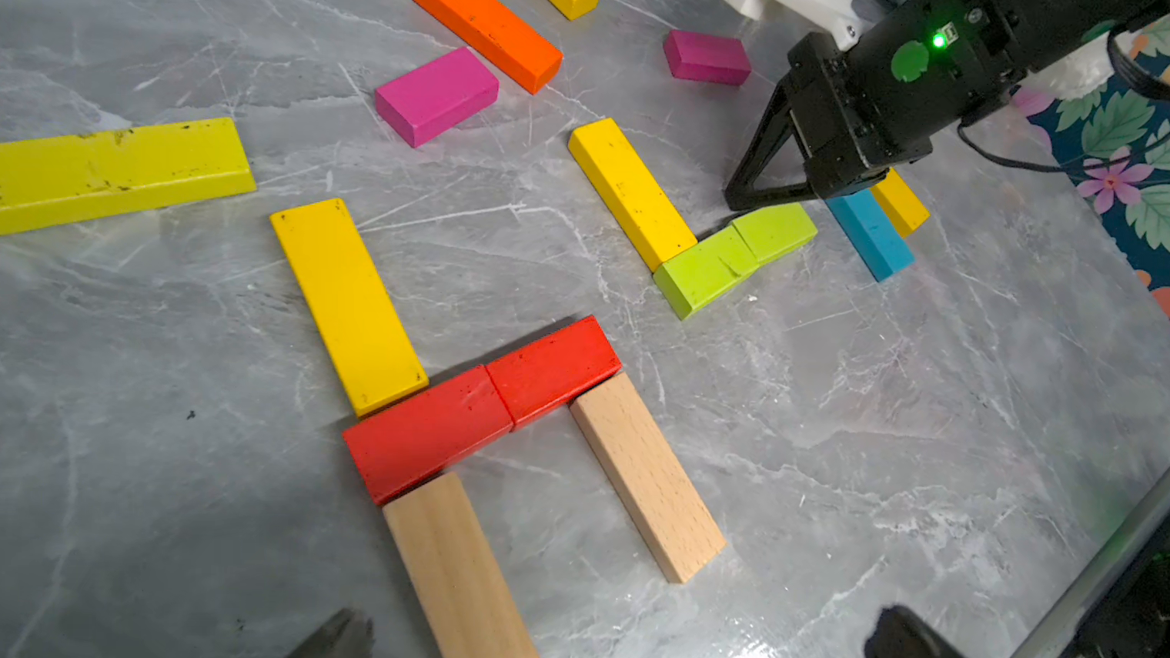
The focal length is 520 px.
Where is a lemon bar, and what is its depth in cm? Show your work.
Position in the image: (100, 175)
Opposite edges: (95, 133), (107, 216)
Span in pixels = sqrt((107 - 95)^2 + (216 - 133)^2) = 84 px
Actual span: about 3.2 cm
Distance = focal length * actual span / span in pixels = 520 * 3.2 / 84 = 19.8 cm
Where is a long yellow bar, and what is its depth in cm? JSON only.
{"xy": [628, 192], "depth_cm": 29.5}
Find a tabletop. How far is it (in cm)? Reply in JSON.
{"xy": [920, 452], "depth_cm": 32.1}
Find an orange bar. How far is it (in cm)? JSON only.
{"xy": [486, 24], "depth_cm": 30.5}
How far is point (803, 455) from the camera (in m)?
0.288
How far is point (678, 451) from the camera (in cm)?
26.2
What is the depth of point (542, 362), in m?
0.238
